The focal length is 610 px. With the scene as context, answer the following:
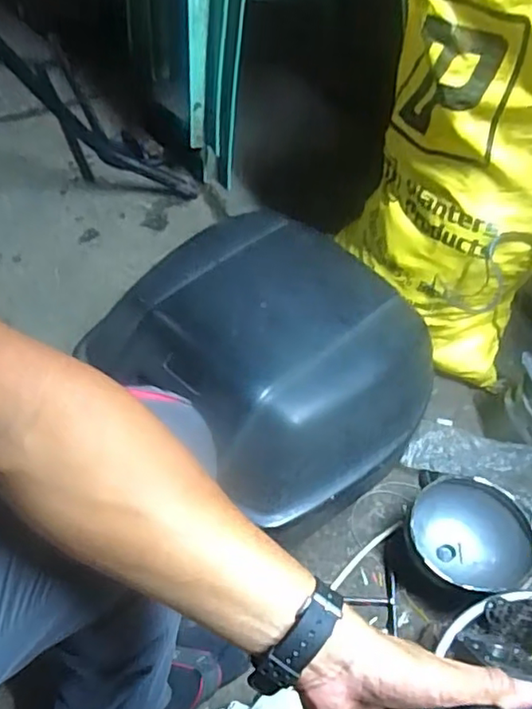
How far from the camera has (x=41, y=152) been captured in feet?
4.502

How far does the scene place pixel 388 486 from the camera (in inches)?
36.50

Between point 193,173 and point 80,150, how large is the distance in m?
0.237

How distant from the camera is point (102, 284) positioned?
1.154 m

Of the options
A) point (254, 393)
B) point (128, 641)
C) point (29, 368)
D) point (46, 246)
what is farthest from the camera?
point (46, 246)

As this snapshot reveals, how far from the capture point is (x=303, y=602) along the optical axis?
1.142 feet

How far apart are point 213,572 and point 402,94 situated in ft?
2.514

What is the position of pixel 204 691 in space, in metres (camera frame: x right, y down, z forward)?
(-0.077, 0.422, 0.689)

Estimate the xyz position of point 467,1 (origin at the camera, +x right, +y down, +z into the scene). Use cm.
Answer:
(22.9, -38.2, 81.3)

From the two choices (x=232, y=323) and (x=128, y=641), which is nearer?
(x=128, y=641)

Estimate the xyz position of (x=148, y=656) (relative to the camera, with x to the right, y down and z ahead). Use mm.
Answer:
(-108, 278, 513)

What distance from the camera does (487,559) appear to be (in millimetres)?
832

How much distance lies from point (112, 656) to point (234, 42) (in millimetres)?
1029

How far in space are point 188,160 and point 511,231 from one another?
2.221ft

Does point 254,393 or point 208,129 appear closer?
point 254,393

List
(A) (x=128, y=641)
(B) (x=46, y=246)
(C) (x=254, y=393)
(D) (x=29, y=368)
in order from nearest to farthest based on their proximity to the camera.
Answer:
(D) (x=29, y=368), (A) (x=128, y=641), (C) (x=254, y=393), (B) (x=46, y=246)

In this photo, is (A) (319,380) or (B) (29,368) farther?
(A) (319,380)

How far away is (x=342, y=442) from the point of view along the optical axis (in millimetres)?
667

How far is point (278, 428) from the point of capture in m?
0.645

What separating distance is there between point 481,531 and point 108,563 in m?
0.653

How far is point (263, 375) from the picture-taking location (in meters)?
0.663

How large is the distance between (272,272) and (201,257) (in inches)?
3.55

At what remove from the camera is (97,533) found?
337 millimetres
